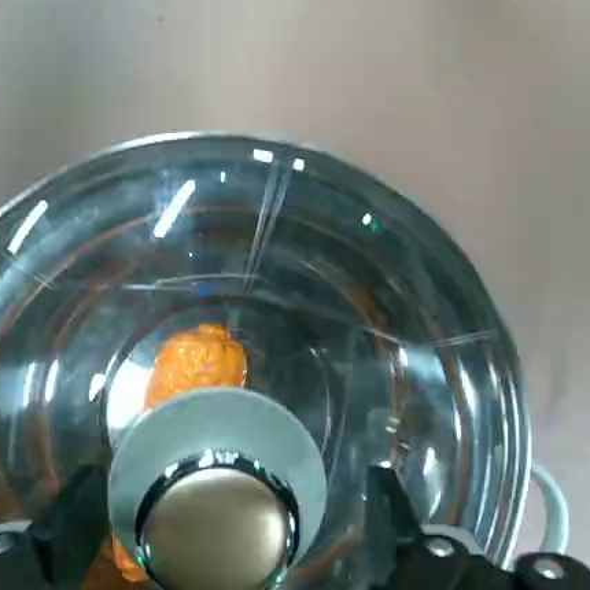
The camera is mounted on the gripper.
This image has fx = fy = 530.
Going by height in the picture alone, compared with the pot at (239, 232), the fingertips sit lower.
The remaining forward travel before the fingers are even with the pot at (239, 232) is 64 mm.
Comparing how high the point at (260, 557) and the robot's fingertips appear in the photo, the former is lower.
